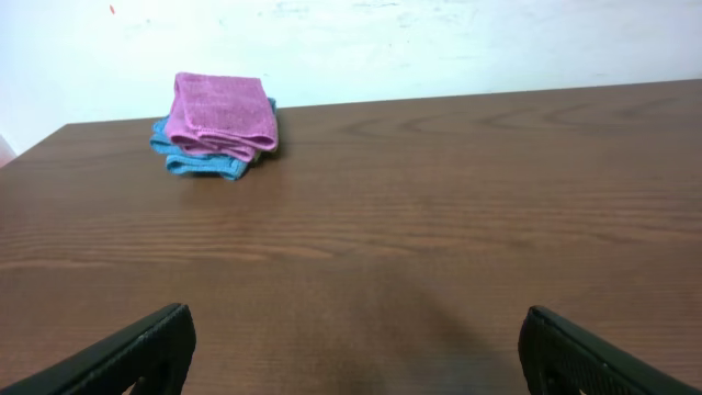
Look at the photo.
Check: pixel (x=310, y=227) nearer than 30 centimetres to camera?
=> No
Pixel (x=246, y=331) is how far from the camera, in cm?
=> 27.3 centimetres
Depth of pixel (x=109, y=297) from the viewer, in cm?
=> 31.0 centimetres
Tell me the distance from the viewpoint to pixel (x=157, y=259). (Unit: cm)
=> 34.3 centimetres
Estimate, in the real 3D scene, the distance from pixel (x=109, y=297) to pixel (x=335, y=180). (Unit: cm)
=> 25.0 centimetres
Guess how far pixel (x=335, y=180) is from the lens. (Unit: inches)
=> 16.8 inches
